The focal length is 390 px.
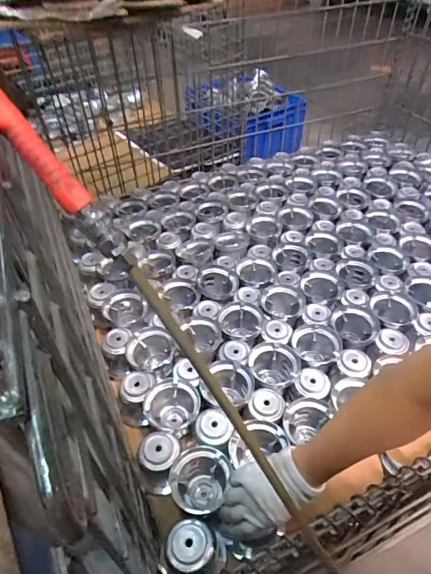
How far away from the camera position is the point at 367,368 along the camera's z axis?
26.72 inches

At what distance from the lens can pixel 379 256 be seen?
34.87 inches

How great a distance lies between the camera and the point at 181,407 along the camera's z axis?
0.687m

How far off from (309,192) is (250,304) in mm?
430

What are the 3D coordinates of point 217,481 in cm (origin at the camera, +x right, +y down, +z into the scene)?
(0.4, 30.9, 60.4)

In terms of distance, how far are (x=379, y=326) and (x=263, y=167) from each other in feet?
2.047

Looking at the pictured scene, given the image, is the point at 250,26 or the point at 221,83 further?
the point at 221,83

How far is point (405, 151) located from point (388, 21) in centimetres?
34.4

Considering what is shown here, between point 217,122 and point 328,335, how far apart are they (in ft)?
3.317

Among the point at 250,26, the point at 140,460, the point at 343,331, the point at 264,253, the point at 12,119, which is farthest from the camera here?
the point at 250,26

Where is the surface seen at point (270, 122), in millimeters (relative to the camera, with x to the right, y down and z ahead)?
(232, -687, 1628)

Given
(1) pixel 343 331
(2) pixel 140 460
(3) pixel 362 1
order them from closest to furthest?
1. (2) pixel 140 460
2. (1) pixel 343 331
3. (3) pixel 362 1

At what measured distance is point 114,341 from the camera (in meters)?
0.726

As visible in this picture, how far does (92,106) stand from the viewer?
98.9cm

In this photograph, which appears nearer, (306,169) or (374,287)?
(374,287)

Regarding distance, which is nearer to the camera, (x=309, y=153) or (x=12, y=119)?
(x=12, y=119)

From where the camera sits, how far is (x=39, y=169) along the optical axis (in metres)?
0.271

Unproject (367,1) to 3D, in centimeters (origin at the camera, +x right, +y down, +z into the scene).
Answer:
(39.2, -73.3, 99.9)

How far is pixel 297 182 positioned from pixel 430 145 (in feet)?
1.452

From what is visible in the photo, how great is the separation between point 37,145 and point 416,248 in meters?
0.864

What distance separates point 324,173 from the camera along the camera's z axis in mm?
1125

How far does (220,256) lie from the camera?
0.912 metres

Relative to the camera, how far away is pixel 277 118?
1.655 meters
